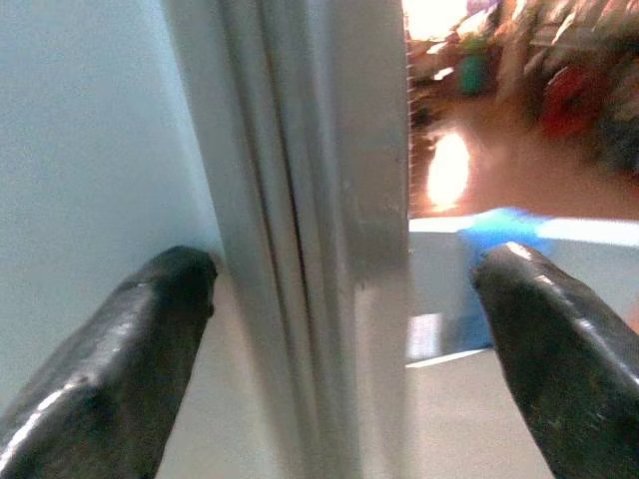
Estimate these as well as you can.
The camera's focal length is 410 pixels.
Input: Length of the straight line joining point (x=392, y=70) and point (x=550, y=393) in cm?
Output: Approximately 6.9 cm.
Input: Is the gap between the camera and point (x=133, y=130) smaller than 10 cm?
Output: Yes.
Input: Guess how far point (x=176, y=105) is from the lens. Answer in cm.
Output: Approximately 7.8 cm.
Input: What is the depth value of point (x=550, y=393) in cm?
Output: Approximately 7.1 cm.
